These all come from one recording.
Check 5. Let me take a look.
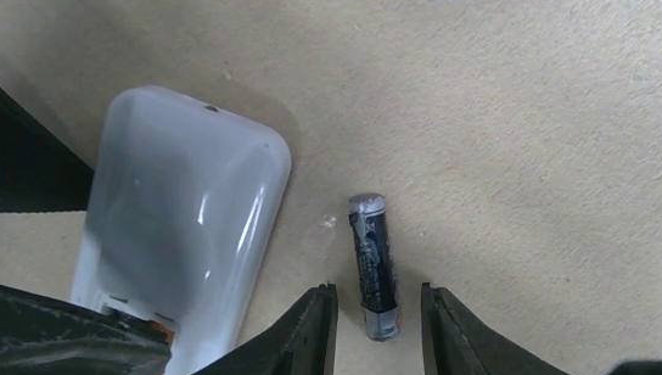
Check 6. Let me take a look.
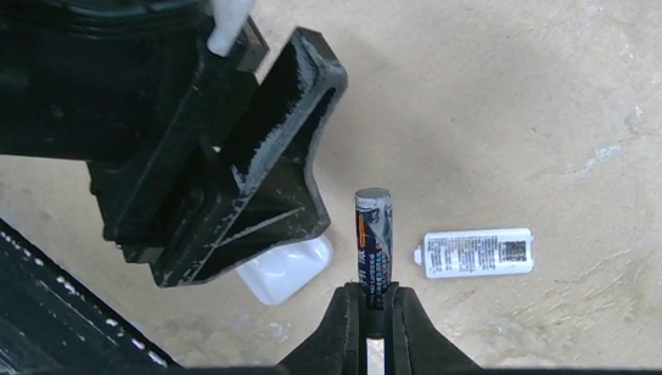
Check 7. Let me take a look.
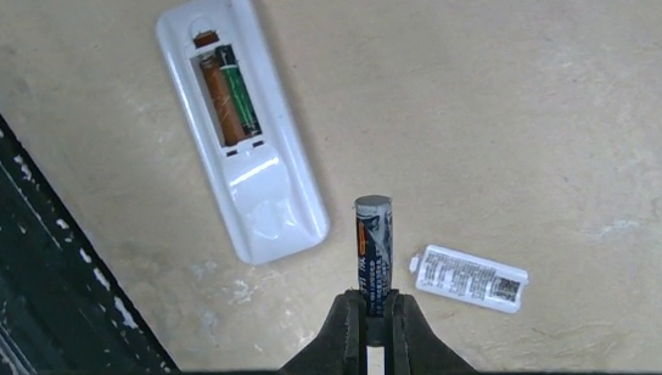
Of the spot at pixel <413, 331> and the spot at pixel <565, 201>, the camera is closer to the spot at pixel <413, 331>.
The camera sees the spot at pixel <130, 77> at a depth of 28.6 centimeters.
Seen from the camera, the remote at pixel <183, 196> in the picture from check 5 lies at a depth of 14.2 centimeters.
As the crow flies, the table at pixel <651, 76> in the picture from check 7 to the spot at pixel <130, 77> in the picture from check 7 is 26.8 centimeters.
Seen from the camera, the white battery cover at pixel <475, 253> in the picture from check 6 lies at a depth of 27.0 centimeters.
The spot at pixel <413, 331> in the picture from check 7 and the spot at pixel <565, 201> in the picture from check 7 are 19.4 centimeters apart.
